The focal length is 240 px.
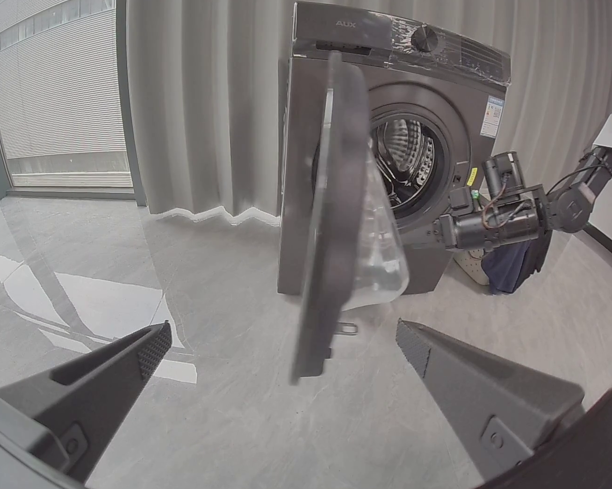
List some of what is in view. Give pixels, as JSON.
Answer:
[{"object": "open door", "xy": [330, 219]}]

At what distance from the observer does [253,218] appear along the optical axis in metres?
1.261

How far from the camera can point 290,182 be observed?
0.597 metres

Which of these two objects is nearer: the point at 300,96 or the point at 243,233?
the point at 300,96

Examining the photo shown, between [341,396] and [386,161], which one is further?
[386,161]

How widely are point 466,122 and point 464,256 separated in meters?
0.701

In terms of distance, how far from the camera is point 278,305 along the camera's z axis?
0.821m

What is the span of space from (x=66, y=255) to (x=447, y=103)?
1.540 metres

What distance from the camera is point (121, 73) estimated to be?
2.519 ft

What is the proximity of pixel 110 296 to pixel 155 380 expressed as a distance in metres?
0.386

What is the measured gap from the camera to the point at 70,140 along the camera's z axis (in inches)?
39.10

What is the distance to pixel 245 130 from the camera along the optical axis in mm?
986

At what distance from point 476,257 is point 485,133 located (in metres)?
0.597

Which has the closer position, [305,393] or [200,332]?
[305,393]

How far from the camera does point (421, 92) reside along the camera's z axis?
19.06 inches

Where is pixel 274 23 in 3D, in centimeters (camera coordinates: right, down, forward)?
(-10.3, -85.9, 70.6)

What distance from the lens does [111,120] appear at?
0.960 m

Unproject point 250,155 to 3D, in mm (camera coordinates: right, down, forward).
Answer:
(-259, -417, 1072)
